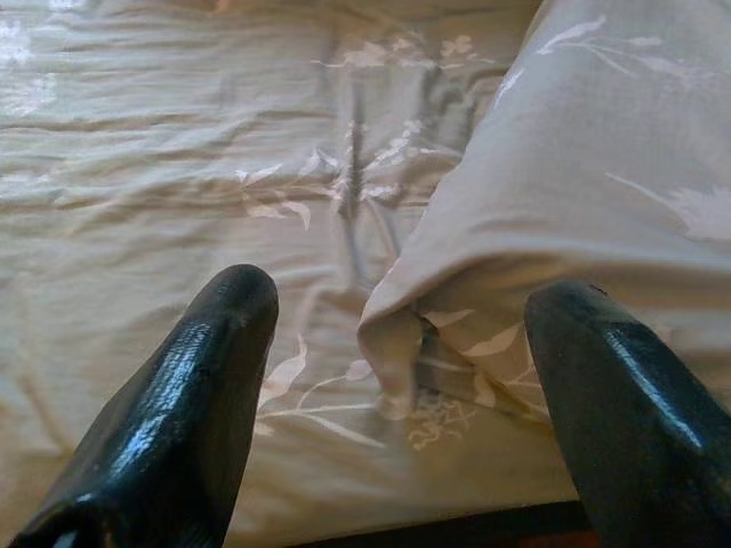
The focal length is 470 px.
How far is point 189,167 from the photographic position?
17.69 inches

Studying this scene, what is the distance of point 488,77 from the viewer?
0.560 m

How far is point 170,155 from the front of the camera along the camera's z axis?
1.497 ft

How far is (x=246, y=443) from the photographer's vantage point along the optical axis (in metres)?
0.080

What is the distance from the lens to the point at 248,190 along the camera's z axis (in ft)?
1.438

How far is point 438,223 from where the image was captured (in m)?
0.324

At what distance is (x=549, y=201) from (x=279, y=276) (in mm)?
221

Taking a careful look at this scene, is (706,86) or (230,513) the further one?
(706,86)

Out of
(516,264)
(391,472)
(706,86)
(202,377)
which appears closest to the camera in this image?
(202,377)

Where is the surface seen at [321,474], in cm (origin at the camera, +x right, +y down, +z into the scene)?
(-3.2, 14.1, 31.9)

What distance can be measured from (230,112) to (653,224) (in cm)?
41.7

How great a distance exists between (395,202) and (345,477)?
0.248 metres

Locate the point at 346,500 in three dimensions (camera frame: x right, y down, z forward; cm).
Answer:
(-1.5, 16.1, 32.0)

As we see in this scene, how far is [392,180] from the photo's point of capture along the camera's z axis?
45.5cm

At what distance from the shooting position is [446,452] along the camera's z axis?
1.085 ft

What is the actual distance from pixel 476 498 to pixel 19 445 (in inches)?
12.65

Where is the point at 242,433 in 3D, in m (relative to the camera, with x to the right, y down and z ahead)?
(-0.021, 0.027, 0.077)

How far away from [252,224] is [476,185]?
204mm

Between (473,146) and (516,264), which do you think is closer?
(516,264)

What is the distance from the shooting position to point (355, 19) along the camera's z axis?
60.3cm

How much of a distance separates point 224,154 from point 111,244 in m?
0.139

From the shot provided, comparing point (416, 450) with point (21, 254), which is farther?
point (21, 254)

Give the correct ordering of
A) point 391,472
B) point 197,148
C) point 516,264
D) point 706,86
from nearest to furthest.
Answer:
point 516,264, point 391,472, point 706,86, point 197,148
